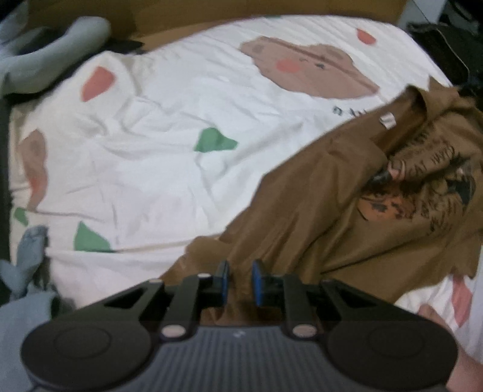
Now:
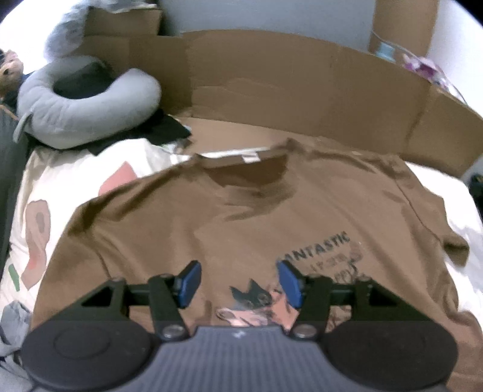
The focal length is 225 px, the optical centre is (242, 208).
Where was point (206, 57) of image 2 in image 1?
out of view
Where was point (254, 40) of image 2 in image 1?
out of view
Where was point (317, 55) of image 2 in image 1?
out of view
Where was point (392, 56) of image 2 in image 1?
out of view
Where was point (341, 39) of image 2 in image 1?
out of view
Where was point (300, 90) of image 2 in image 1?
out of view
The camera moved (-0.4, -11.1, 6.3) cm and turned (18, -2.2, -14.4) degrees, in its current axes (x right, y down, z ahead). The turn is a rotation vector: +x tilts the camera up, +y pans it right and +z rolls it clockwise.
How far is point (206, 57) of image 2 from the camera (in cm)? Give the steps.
Same point in image 1: out of view, so can't triangulate
Depth ≈ 38.1 cm
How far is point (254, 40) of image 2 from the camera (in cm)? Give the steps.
Same point in image 1: out of view, so can't triangulate
Depth ≈ 33.3 cm
